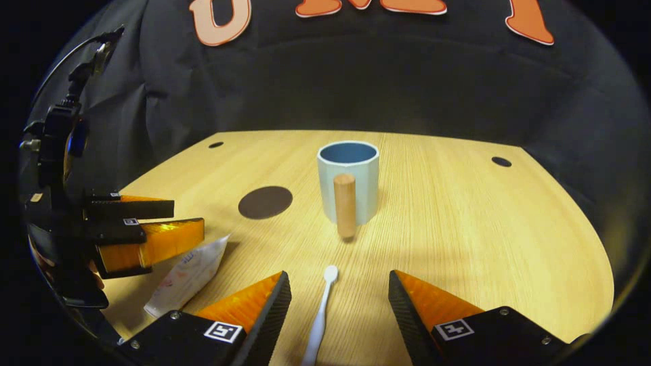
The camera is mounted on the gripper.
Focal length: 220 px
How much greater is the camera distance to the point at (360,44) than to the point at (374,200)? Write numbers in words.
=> fourteen centimetres
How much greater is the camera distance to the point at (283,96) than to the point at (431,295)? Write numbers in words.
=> fifty centimetres
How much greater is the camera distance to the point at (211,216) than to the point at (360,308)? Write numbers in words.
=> fifteen centimetres
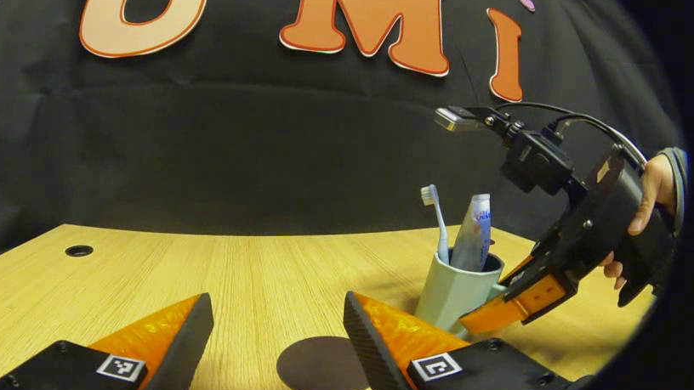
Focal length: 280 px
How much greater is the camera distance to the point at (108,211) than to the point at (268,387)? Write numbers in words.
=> twenty-two centimetres
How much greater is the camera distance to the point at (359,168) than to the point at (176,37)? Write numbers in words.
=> twenty-two centimetres
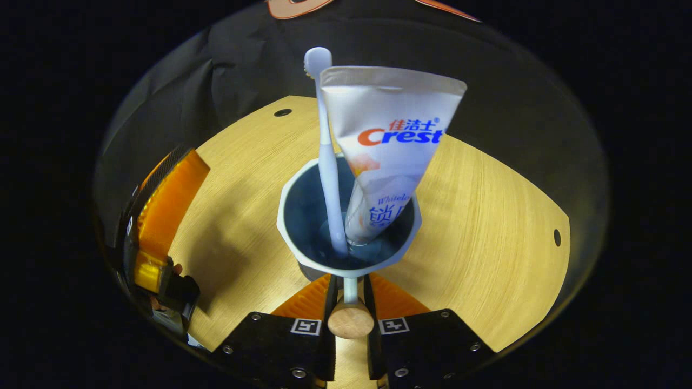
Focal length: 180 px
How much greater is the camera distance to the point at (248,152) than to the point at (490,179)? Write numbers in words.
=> seven centimetres
